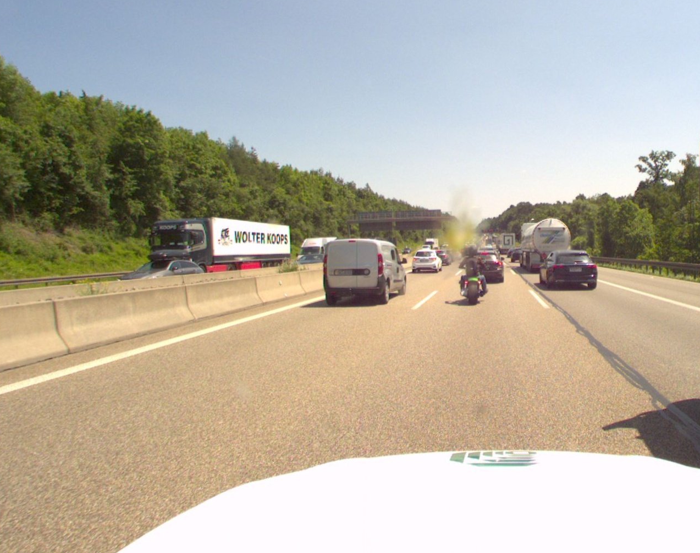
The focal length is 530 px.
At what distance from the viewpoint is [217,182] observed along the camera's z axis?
78.3 meters

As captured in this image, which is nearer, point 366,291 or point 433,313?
point 433,313

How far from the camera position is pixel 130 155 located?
59.5m

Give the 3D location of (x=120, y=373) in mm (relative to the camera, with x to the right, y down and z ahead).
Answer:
(-2807, 1223, 7992)

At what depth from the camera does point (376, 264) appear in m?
14.9

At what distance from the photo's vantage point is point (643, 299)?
46.6 ft

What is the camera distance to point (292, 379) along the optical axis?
6871 millimetres

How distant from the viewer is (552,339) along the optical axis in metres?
8.39

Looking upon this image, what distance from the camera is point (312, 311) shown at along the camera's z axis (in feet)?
47.2

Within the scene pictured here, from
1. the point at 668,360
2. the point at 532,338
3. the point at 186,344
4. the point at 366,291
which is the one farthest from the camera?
the point at 366,291

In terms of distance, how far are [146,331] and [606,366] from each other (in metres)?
8.51

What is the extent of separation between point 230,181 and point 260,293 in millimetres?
66668

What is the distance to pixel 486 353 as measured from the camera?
24.8 ft

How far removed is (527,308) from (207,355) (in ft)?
25.7

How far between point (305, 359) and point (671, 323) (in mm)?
7040

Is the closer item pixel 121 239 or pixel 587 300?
pixel 587 300

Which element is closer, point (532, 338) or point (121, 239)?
point (532, 338)

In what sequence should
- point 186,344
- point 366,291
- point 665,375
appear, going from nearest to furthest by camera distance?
point 665,375, point 186,344, point 366,291

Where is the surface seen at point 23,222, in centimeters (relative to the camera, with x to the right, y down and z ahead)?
(-2481, -443, 5052)

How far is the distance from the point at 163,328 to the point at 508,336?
6880 millimetres

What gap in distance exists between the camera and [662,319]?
988 centimetres

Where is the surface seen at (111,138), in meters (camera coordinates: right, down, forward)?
(-22.04, -13.48, 59.06)

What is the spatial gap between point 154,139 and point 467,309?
56.0 metres
